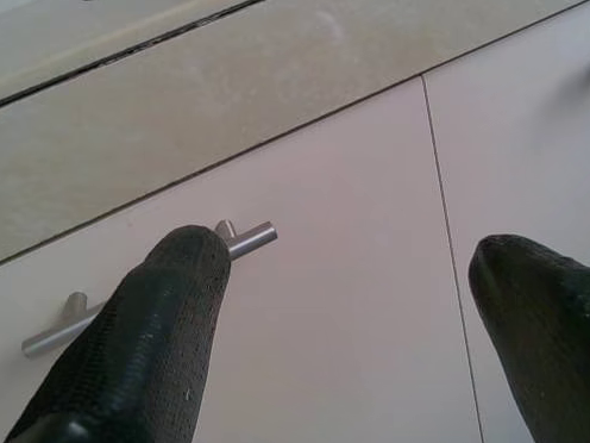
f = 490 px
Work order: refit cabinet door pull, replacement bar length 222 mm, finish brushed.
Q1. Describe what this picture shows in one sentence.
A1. Two dark gripper fingers are held in front of pale cabinet fronts with a silver bar handle, beneath a beige stone-look surface.

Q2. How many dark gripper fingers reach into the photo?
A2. Two fingers

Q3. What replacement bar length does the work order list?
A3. The work order lists a replacement bar length of 222 mm.

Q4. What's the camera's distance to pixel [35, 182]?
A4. 24.2 cm.

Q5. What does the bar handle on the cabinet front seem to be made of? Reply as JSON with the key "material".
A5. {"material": "metal"}

